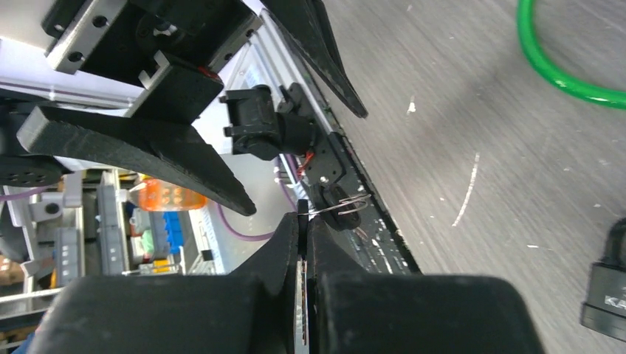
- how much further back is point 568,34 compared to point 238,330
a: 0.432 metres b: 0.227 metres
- b
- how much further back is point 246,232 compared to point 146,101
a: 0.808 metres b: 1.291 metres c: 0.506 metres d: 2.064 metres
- c
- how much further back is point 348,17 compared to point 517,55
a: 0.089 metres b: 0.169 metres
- b
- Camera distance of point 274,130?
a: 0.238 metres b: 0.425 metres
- b
